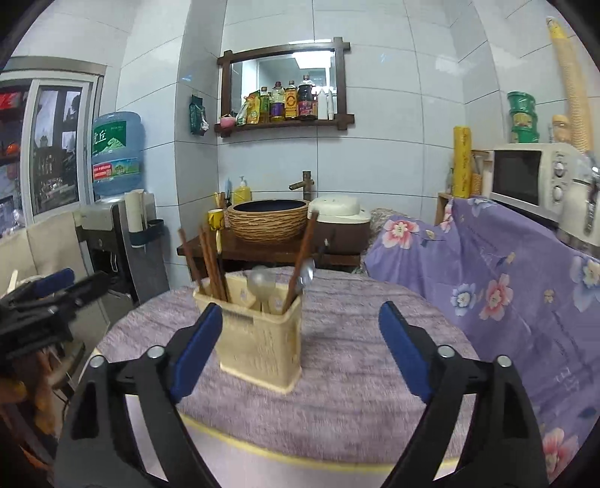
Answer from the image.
> Does the surface at column 370, row 84 lie farther from the camera than the surface at column 123, row 298?
yes
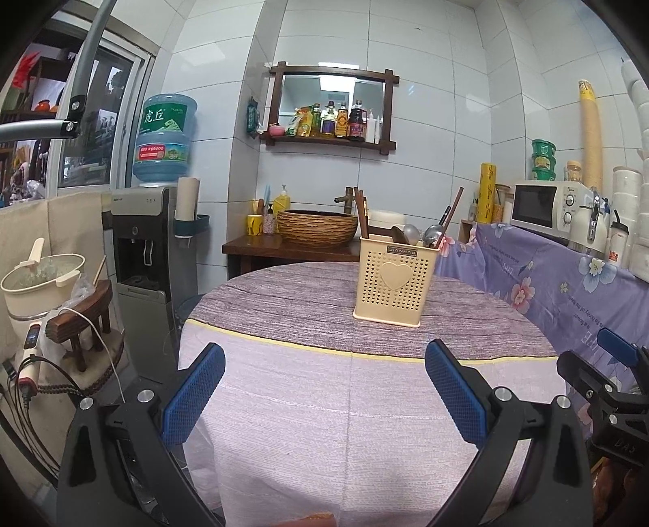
> Does the surface at column 445, row 126 lie farther from the camera than the surface at column 131, row 345?
yes
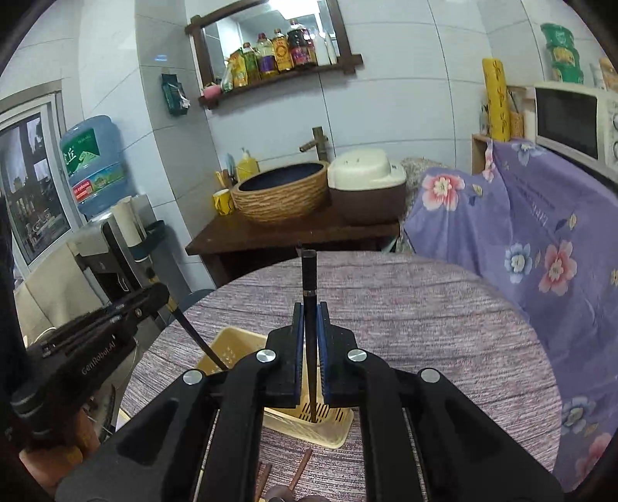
> Does the surface at column 501, row 304 lie farther from the camera than the surface at column 166, row 289?
yes
